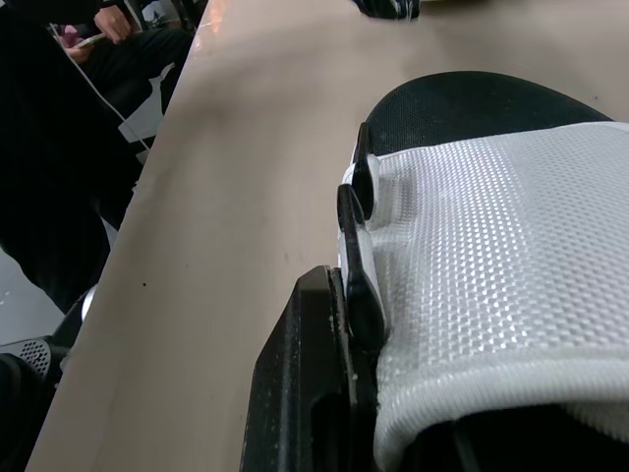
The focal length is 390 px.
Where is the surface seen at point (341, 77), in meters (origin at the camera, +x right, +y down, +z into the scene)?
(0.013, -0.085, 0.201)

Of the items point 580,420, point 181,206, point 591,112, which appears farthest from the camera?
point 181,206

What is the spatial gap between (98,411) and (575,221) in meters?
0.133

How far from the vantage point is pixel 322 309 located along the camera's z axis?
0.212 ft

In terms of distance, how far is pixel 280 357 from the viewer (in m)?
0.062

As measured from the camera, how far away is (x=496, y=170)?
9.0 centimetres

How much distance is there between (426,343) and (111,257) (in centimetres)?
13.9

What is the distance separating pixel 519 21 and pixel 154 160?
201 millimetres

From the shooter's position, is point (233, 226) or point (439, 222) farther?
point (233, 226)

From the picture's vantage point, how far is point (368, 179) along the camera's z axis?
97 millimetres

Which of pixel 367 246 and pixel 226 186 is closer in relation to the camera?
pixel 367 246

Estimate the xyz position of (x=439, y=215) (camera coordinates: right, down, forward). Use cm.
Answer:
(2.7, -0.5, 8.3)

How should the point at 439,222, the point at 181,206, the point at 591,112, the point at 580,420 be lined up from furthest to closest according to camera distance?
the point at 181,206 → the point at 591,112 → the point at 439,222 → the point at 580,420

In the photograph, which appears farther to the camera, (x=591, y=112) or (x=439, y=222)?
(x=591, y=112)

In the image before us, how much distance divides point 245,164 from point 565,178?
12.6 cm

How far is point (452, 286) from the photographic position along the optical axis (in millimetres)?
66

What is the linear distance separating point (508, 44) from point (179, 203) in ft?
0.574

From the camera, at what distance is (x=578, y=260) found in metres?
0.062

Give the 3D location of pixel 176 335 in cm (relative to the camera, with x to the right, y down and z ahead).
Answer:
(-4.5, 3.1, 12.4)

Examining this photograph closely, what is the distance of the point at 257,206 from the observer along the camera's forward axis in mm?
153

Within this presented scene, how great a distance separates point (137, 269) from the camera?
0.480ft

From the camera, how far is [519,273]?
0.064 metres

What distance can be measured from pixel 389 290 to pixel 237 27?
0.919 feet
